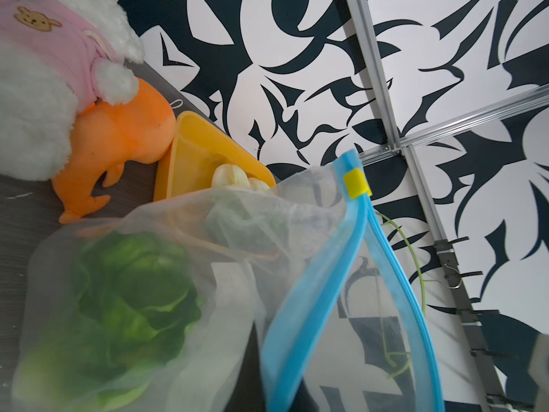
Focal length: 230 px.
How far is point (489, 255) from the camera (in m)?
0.56
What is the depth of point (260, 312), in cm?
8.9
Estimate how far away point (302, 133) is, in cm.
72.7
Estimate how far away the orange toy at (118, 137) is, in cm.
30.7
